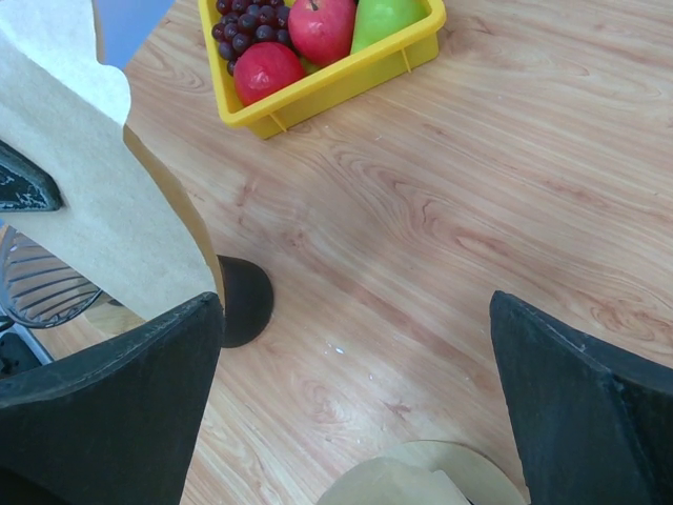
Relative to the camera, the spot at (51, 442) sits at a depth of 7.0 cm.
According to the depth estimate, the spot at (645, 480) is 6.7 cm from the camera.
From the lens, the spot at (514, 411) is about 12.5 cm away.
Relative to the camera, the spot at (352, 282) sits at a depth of 43.0 cm.
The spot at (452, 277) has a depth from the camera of 39.7 cm.
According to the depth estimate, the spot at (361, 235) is 44.2 cm from the camera.
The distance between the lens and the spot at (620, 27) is 40.9 cm.
